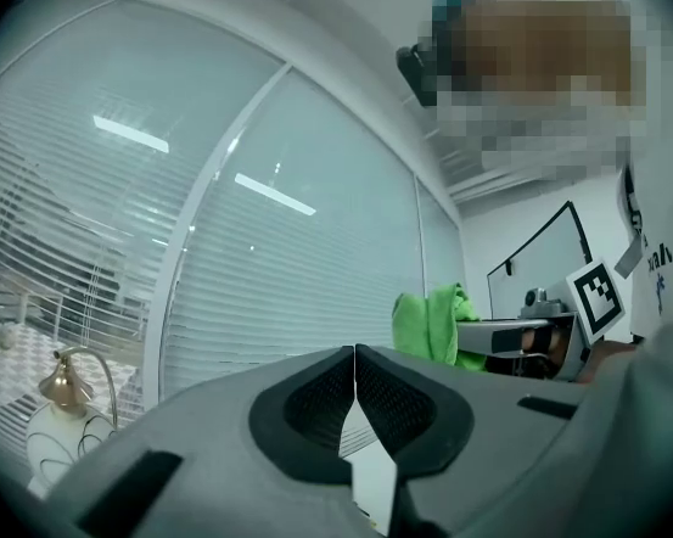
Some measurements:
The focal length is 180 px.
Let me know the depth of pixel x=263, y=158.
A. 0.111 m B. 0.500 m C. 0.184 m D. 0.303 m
B
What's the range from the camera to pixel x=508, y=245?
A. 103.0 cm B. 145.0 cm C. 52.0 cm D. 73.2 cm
B
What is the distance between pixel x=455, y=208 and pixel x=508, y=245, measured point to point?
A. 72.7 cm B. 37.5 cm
A
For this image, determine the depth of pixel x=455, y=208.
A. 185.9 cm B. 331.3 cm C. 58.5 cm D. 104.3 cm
A
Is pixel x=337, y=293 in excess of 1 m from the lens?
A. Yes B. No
B
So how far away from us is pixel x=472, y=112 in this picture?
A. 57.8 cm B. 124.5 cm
B
